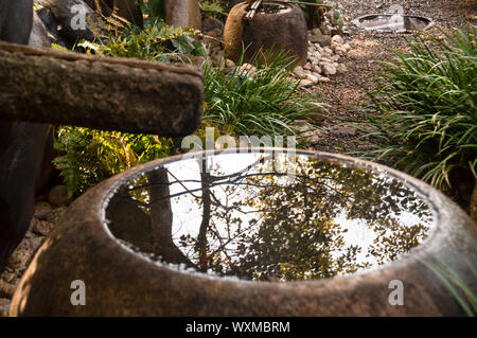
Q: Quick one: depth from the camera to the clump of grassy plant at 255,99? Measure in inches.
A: It's 94.5 in away.
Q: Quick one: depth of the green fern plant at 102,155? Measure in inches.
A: It's 78.9 in away.
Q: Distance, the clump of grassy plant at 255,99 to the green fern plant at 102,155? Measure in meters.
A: Best guess: 0.593 m.
